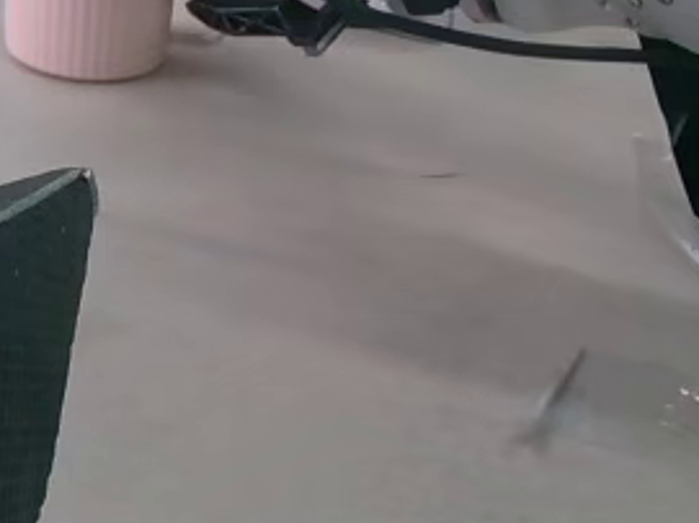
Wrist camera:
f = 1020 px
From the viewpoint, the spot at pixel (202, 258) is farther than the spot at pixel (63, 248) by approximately 26.4 cm.
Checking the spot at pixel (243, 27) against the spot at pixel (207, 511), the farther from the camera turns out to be the spot at pixel (243, 27).
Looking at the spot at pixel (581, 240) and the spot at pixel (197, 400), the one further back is the spot at pixel (581, 240).
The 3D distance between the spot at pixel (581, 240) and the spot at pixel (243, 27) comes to 18.3 cm.
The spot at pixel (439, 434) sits 30.7 cm from the camera.
